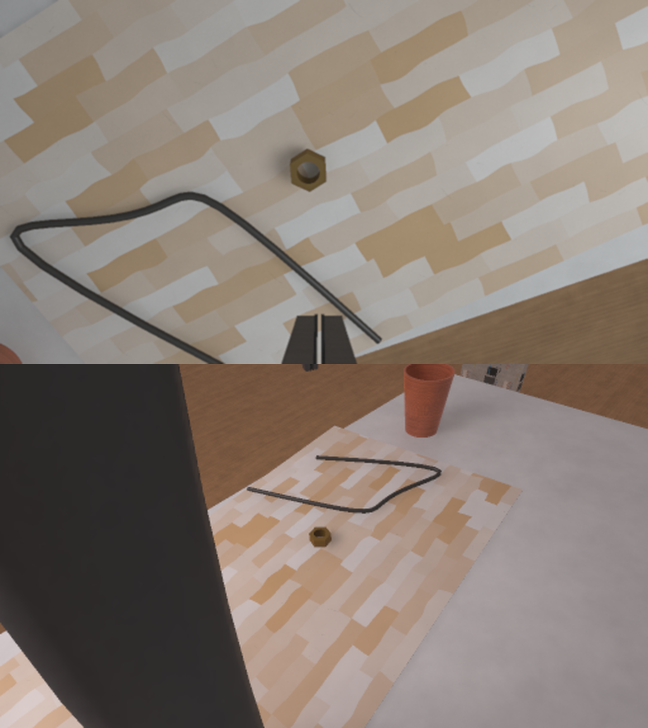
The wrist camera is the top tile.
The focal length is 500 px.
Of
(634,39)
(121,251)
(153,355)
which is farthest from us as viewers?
(153,355)

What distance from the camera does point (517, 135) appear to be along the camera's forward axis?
363 millimetres

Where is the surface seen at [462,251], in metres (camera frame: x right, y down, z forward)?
(0.110, 0.056, 0.395)

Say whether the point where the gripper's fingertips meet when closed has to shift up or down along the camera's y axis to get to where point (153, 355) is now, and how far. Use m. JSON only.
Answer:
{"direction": "down", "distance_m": 0.113}

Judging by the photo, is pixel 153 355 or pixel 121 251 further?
pixel 153 355

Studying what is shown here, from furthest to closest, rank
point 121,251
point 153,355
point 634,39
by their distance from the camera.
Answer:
point 153,355 → point 121,251 → point 634,39

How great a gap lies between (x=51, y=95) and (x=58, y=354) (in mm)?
227

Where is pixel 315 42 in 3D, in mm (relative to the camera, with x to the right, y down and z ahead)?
(-6, -96, 341)

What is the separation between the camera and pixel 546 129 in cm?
36.1

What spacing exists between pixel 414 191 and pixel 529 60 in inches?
4.80

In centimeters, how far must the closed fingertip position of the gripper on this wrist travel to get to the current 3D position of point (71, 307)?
35.7

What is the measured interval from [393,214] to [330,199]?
0.050 meters

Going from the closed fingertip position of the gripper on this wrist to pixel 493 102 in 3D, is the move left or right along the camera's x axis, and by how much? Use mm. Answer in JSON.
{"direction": "right", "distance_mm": 122}

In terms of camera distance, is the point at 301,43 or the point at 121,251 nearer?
the point at 301,43

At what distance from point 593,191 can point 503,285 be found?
100 mm

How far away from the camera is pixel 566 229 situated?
38.8 centimetres

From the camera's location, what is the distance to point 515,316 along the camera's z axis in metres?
1.403

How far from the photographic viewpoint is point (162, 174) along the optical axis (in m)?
0.373

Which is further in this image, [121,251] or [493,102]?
[121,251]

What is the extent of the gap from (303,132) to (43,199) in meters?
0.206

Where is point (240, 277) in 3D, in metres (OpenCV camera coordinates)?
(-0.068, 0.078, 0.403)

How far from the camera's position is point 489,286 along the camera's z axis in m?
0.406

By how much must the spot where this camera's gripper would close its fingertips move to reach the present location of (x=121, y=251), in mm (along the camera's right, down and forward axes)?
(-159, 19, 265)

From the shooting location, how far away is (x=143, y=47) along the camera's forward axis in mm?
342

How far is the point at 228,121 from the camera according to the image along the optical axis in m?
0.359

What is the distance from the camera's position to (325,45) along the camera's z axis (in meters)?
0.341

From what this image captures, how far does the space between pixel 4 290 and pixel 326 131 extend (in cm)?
29.7
